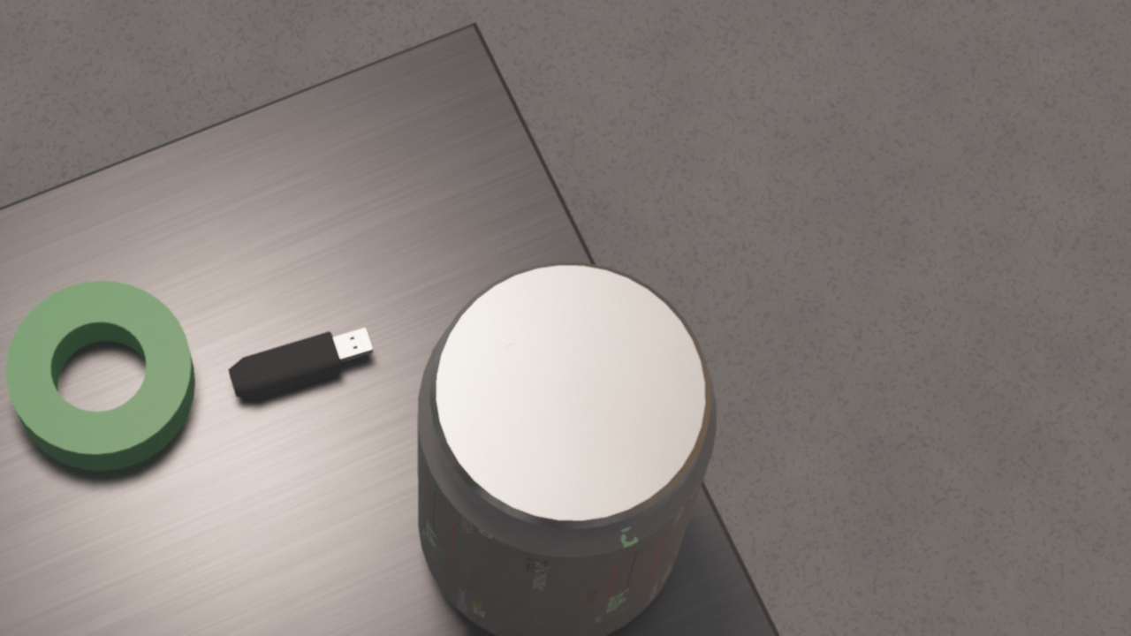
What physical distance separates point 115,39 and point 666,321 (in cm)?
109.4

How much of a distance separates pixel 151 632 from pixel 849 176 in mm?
993

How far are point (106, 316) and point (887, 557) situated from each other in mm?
897

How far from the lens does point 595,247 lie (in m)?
1.768

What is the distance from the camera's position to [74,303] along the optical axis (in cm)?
89.9

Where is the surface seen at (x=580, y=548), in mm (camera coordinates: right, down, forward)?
(5, 67, 773)

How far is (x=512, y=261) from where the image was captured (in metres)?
0.933

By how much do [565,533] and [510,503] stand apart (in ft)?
0.062

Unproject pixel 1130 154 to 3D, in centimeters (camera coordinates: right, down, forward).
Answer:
(38.7, -11.2, 181.3)

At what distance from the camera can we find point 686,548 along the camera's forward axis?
900 mm

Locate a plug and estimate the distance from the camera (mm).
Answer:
(296, 363), 903 mm

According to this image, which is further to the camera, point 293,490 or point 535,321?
point 293,490

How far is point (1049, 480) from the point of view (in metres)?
1.728

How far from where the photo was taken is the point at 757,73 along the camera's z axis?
1819mm

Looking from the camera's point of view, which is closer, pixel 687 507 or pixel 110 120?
pixel 687 507

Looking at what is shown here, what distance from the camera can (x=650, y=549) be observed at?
798mm

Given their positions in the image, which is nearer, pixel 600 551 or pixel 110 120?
pixel 600 551

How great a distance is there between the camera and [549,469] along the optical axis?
76.2 cm
